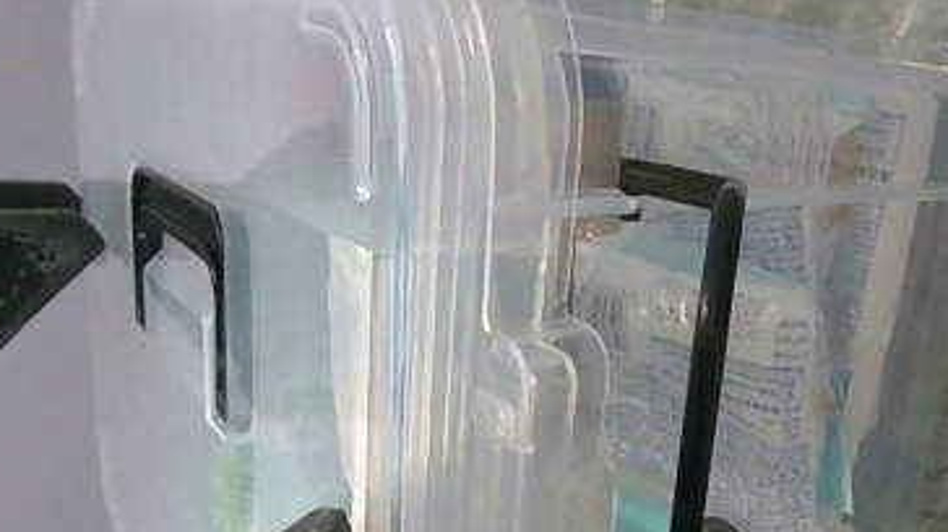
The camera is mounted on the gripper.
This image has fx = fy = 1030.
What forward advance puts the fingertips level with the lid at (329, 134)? 4.4 cm.
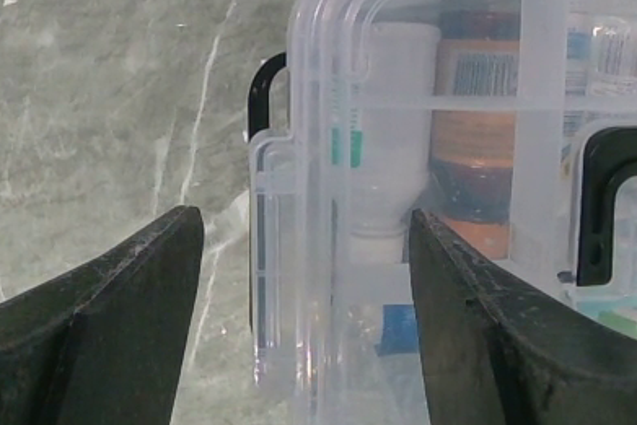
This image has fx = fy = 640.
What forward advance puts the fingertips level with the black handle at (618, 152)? 1.7 cm.
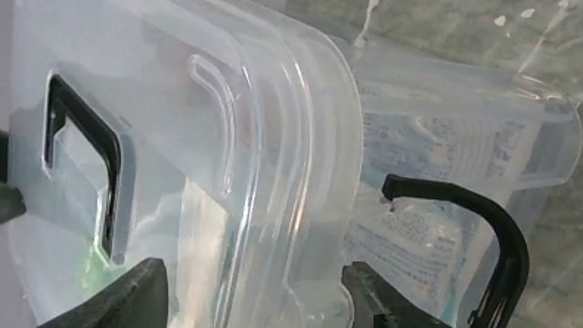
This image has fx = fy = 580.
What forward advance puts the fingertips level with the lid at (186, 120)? 2.5 cm.
